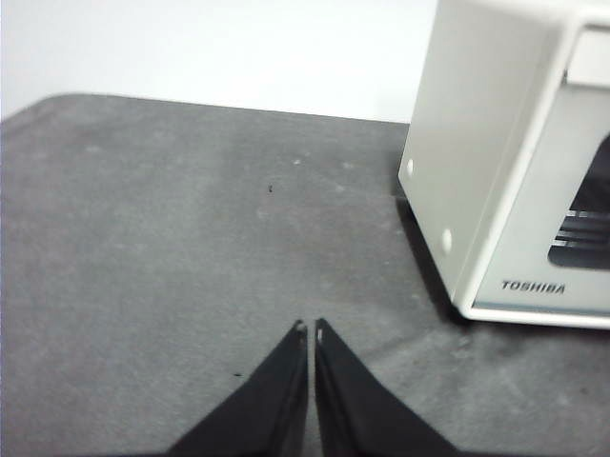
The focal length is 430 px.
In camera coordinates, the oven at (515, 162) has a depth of 22 cm.
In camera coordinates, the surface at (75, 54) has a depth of 63 cm.
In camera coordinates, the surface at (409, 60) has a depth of 65 cm.
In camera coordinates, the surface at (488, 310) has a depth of 28 cm.
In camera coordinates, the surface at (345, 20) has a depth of 62 cm.
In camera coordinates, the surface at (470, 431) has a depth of 24 cm.
